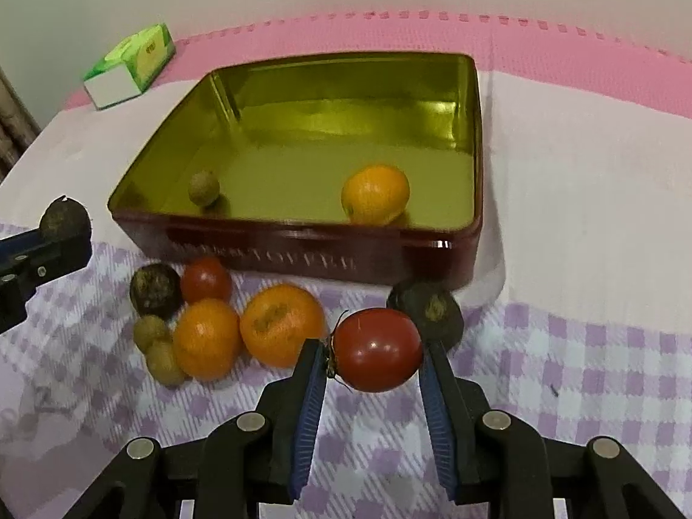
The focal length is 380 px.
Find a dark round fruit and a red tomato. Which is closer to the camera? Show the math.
Dark round fruit: pixel (428, 303), depth: about 17.1 cm
Red tomato: pixel (378, 350), depth: about 10.7 cm
Comparison: 10.7 < 17.1
Closer to the camera: red tomato
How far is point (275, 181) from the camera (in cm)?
26.5
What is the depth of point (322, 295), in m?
0.208
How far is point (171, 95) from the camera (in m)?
0.387
